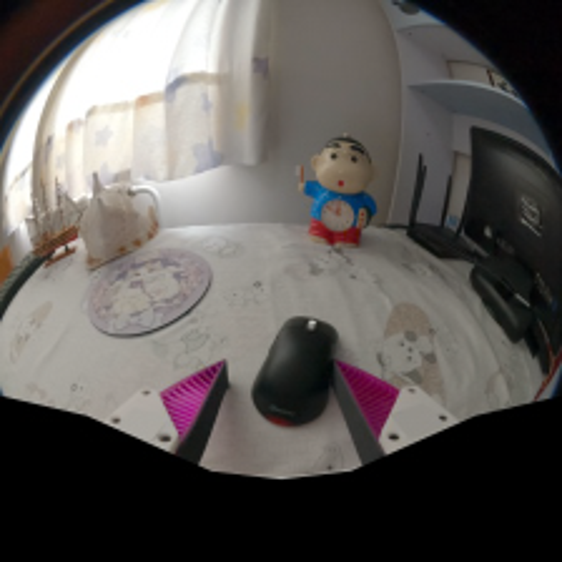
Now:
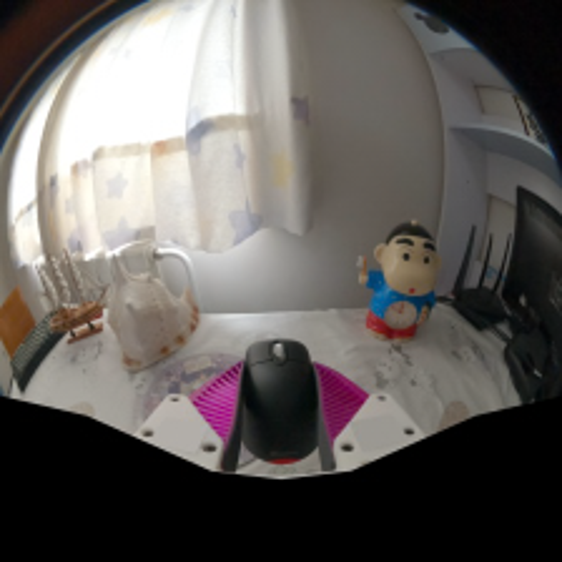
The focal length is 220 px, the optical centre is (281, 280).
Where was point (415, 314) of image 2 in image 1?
[353, 216]
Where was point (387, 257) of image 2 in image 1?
[320, 162]
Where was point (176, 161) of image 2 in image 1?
[155, 110]
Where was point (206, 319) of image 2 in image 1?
[164, 231]
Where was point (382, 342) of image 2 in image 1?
[323, 245]
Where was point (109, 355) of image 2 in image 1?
[76, 264]
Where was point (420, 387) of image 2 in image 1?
[361, 281]
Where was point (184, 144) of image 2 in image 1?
[163, 96]
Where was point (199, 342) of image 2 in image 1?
[153, 244]
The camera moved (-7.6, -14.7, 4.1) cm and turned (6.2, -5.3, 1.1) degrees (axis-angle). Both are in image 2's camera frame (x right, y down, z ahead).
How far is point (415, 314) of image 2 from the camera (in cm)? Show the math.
Match in image 1: (353, 216)
Lens distortion: too large to triangulate
Depth by eye ≈ 34.6 cm
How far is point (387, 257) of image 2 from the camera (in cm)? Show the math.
Match in image 1: (320, 162)
Lens distortion: too large to triangulate
Depth by eye ≈ 34.1 cm
